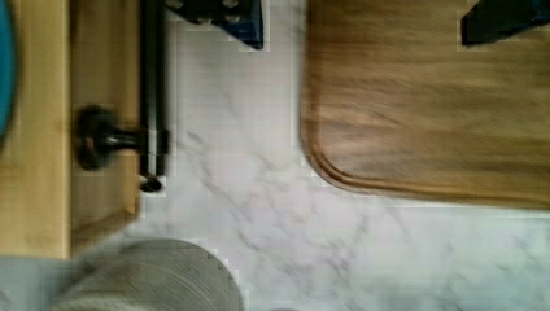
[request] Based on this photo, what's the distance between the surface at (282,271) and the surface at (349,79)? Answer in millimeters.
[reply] About 197 mm.
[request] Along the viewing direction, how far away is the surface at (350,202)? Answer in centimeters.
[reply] Looks like 38.8 cm.
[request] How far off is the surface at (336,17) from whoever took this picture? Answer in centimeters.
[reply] Roughly 36.5 cm from the viewpoint.
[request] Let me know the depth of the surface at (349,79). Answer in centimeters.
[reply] Close to 36.7 cm.
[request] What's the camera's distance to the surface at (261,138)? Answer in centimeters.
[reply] Maybe 38.9 cm.
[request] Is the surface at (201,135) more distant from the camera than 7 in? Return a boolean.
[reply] true
